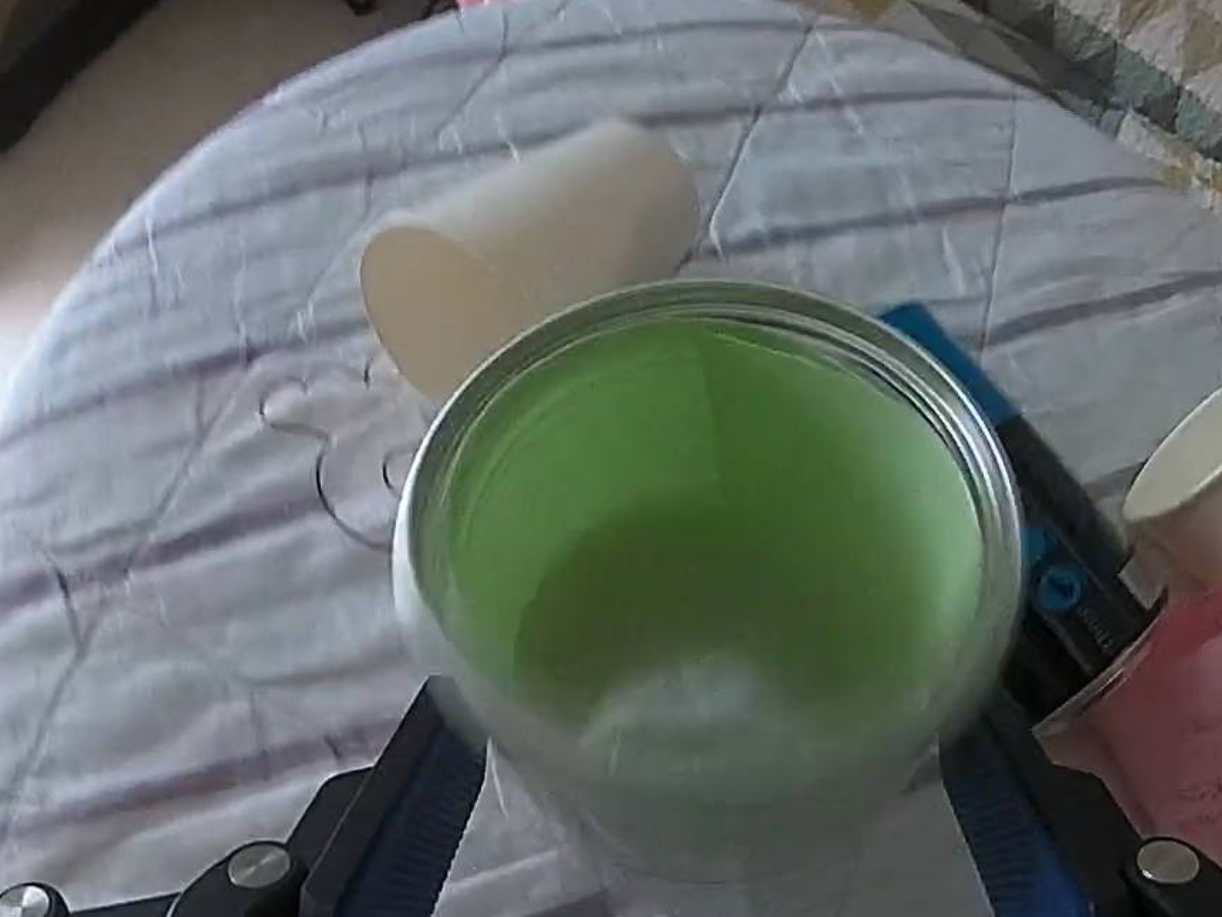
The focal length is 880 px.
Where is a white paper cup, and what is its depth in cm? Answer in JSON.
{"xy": [602, 210], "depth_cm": 22.8}
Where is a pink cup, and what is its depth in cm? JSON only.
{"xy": [1202, 743], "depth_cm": 19.4}
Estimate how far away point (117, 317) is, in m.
0.247
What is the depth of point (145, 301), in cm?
25.1
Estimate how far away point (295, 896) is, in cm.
7.0
